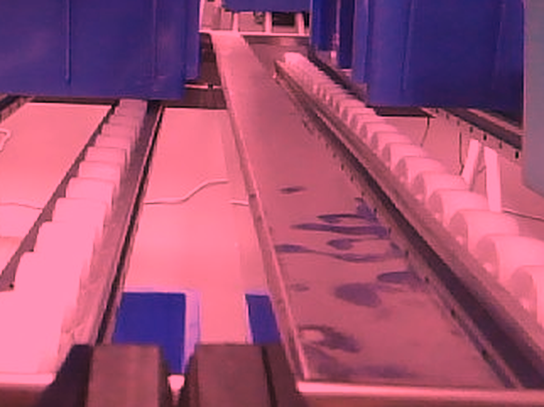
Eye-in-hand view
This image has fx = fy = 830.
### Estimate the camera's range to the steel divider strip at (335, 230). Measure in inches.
about 12.7in

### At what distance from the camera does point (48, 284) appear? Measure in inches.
about 11.1in

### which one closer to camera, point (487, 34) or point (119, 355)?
point (119, 355)

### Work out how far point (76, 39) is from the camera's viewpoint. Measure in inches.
about 24.4in

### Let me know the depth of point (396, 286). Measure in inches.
about 10.4in

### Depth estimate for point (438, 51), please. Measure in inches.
about 25.4in

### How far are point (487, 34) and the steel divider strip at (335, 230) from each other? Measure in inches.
about 14.7in

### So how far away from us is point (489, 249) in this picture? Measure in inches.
about 13.1in

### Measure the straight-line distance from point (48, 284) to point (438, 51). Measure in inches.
about 17.3in

